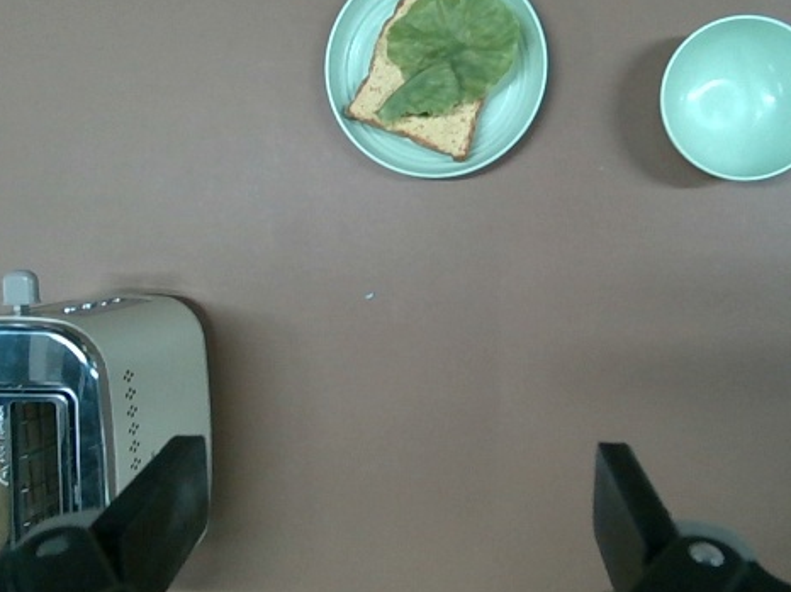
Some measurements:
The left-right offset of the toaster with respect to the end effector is 9.6 in to the left.
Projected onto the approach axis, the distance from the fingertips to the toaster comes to 11.4 in.
